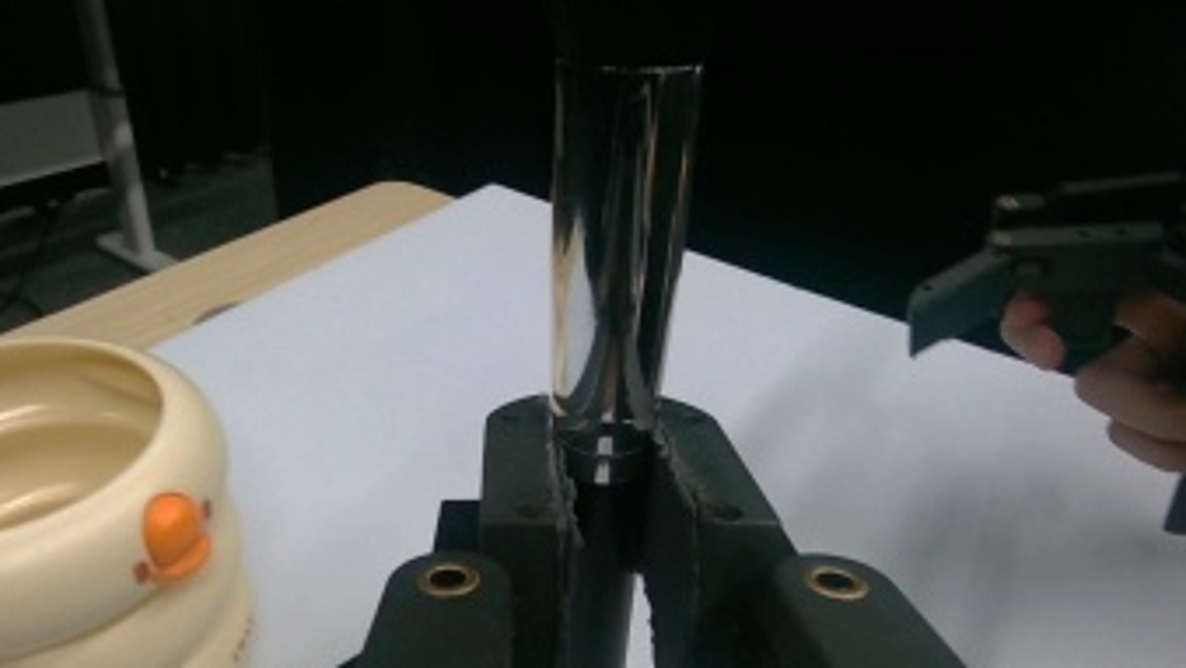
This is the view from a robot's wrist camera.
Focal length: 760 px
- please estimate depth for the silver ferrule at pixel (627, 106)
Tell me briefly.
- That's 0.07 metres.
